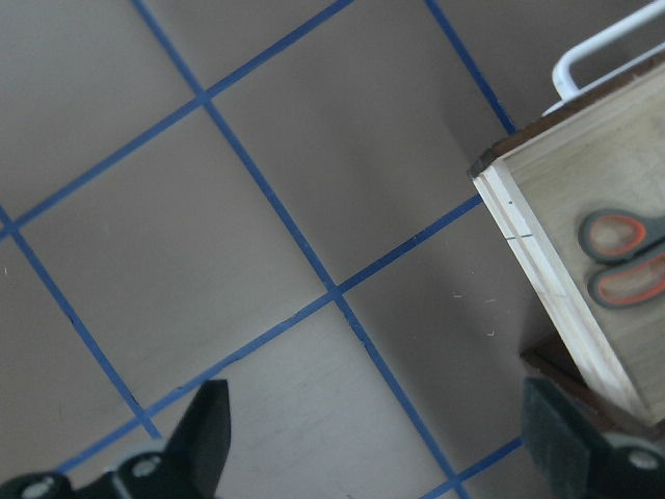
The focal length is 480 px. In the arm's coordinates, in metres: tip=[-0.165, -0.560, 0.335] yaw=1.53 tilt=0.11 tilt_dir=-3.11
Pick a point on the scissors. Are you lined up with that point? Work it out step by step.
Scissors: pixel (624, 239)
Where the gripper would land: (350, 308)
Error right in the image ≈ 0.210 m
Error up in the image ≈ 0.066 m
Image right, in the arm's axes = (cos(yaw), sin(yaw)) = (cos(1.53), sin(1.53)) = (0.041, 0.999)
Image up, in the arm's axes = (-sin(yaw), cos(yaw)) = (-0.999, 0.041)
Move = error right * image right + error up * image up = 0.210 * (0.041, 0.999) + 0.066 * (-0.999, 0.041) = (-0.057, 0.212) m
New position = tip + move = (-0.165, -0.560) + (-0.057, 0.212) = (-0.222, -0.348) m
Length of the move = sqrt((-0.057)^2 + 0.212^2) = 0.220 m
Lined up (within 0.02 m)? 0.220 >= 0.02, so no
